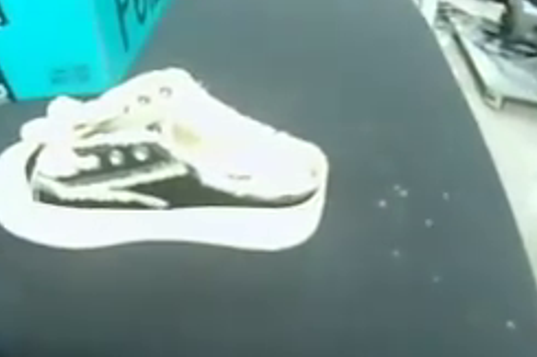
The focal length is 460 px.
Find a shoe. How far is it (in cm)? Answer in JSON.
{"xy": [150, 160], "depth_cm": 27.8}
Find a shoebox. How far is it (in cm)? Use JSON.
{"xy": [49, 9], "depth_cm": 39.5}
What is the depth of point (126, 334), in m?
0.295
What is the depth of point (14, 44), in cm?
42.8
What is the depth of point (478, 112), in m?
1.616
